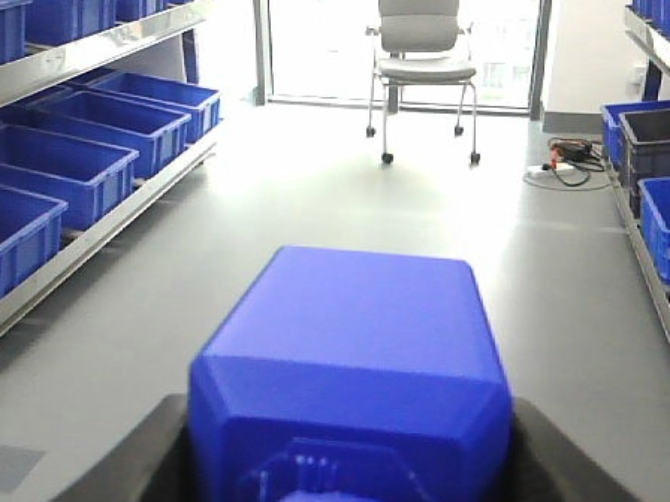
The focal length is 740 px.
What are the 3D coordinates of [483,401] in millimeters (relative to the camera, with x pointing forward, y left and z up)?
(97, -20, -20)

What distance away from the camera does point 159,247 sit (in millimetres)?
2683

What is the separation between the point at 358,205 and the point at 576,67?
159.7 centimetres

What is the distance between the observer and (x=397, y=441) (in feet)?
0.35

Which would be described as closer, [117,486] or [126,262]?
[117,486]

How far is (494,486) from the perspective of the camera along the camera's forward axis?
10.1 cm

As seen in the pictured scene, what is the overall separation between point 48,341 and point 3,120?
914 millimetres

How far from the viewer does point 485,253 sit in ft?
8.57

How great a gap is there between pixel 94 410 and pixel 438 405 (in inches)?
72.85

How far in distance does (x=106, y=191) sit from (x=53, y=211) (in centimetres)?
33.6

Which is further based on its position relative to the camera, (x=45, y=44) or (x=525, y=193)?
(x=525, y=193)

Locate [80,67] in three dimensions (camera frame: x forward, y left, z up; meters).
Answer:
(2.169, 0.730, 0.526)

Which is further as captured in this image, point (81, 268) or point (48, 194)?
point (81, 268)

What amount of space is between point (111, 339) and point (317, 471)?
211.6 centimetres

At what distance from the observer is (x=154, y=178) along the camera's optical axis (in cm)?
269.4

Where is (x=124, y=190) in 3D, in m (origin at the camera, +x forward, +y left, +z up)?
(2.477, 0.693, 0.200)

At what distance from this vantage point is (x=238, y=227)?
2.84 meters

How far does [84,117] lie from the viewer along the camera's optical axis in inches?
116.00

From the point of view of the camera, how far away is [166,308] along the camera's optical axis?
2.26 meters

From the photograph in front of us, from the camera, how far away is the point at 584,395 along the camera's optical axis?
1851mm

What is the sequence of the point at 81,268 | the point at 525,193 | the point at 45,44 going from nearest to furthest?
the point at 45,44
the point at 81,268
the point at 525,193

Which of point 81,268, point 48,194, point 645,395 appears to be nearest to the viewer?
point 645,395

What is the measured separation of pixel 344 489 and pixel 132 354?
2.03 metres
